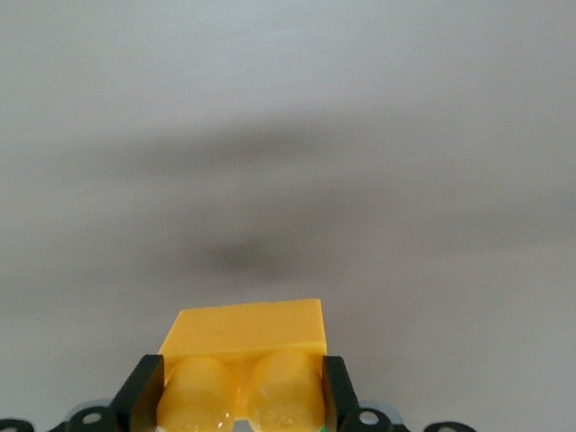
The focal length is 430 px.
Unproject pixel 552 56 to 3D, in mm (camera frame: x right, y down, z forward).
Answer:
(190, -115, 313)

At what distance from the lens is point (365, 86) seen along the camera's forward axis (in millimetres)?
309

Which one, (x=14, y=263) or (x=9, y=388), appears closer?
(x=14, y=263)

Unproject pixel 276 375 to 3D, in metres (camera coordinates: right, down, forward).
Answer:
(-0.004, 0.052, 0.138)

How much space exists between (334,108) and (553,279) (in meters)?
0.24

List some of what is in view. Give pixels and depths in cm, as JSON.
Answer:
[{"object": "yellow block", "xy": [245, 368], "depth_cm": 14.8}]

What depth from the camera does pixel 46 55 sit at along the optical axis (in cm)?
28.3

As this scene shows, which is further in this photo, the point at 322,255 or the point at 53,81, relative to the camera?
the point at 322,255

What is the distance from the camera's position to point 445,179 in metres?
0.34

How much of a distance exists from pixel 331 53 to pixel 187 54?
100mm

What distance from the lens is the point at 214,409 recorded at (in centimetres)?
13.3

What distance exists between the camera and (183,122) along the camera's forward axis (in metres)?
0.30

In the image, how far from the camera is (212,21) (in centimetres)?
28.6

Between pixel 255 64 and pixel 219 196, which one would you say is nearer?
pixel 255 64

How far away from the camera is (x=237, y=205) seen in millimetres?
329

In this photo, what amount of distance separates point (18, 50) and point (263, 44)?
16.7 centimetres

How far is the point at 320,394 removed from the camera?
13.9 centimetres

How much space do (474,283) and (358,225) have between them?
0.379ft
